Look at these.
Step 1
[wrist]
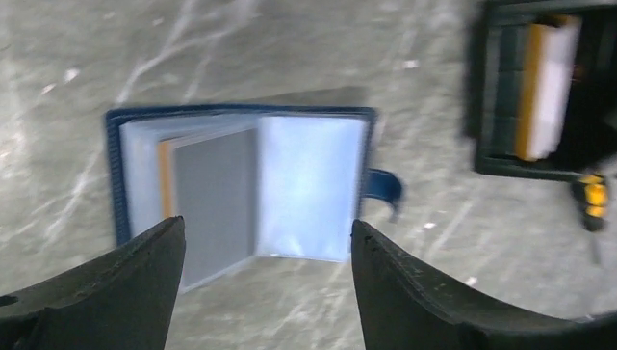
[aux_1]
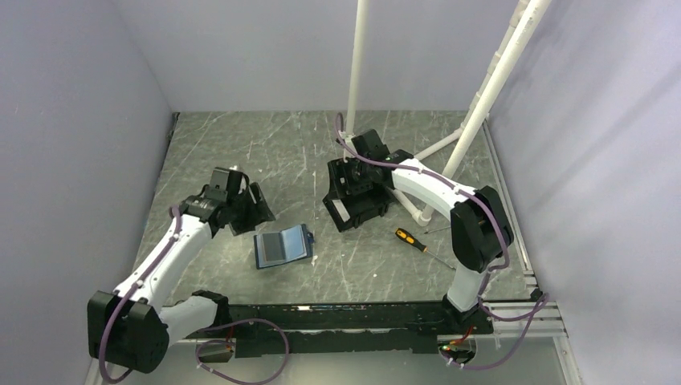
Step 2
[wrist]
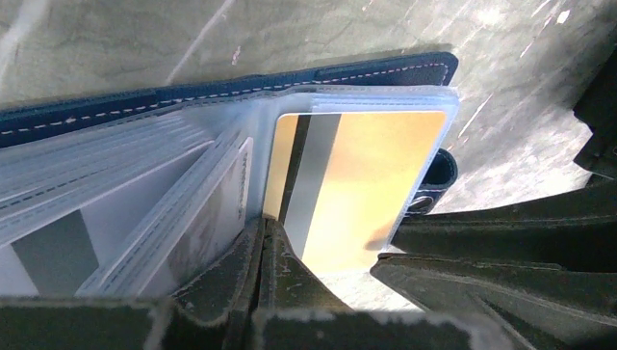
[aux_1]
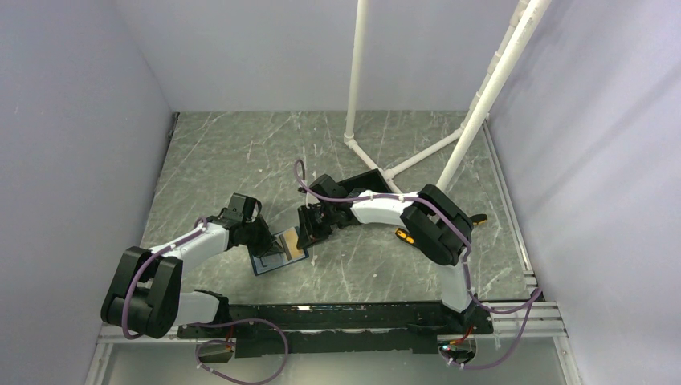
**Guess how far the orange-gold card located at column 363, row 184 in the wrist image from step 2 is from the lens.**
Approximately 14.0 centimetres.

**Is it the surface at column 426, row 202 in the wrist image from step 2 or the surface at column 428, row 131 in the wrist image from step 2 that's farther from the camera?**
The surface at column 426, row 202 in the wrist image from step 2 is the more distant one.

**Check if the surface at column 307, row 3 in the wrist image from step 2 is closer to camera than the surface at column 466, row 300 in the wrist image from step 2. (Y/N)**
Y

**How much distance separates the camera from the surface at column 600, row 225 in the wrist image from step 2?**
14.0 centimetres from the camera.

